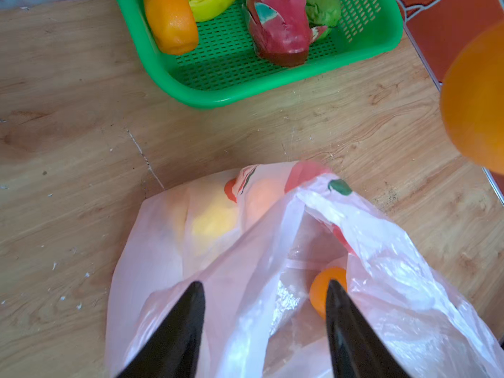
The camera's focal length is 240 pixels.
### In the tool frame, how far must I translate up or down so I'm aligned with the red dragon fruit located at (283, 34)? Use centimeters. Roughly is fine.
Up 8 centimeters.

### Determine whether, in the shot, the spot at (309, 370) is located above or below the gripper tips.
Below.

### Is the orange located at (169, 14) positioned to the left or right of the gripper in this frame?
Left.

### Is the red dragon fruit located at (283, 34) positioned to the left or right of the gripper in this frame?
Right.

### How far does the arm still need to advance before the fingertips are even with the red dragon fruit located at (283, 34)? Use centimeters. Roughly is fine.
30 centimeters.

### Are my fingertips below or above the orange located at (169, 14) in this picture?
Below.

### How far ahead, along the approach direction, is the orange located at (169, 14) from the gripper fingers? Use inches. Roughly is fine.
10 inches.

